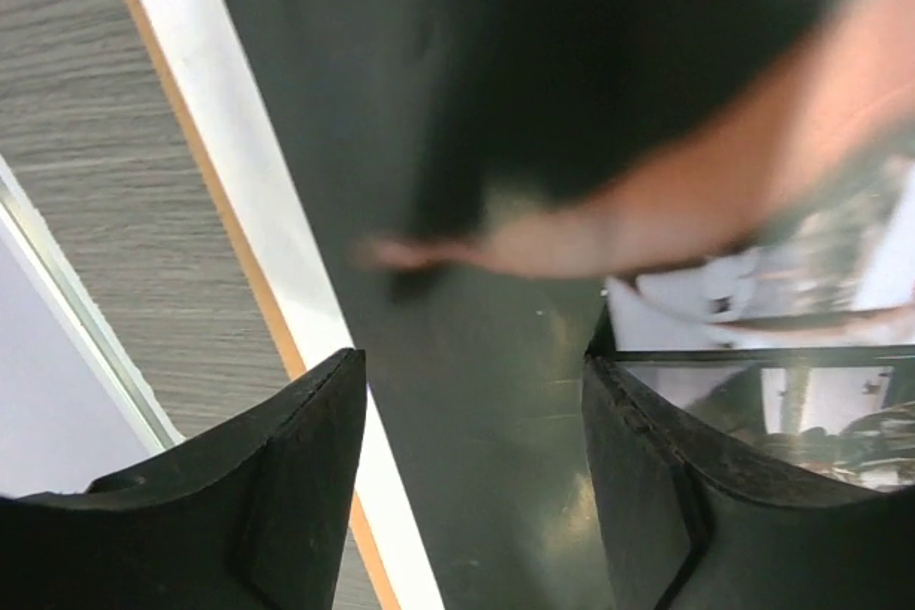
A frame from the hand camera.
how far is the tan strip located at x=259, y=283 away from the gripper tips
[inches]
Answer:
approx. 2.3 inches
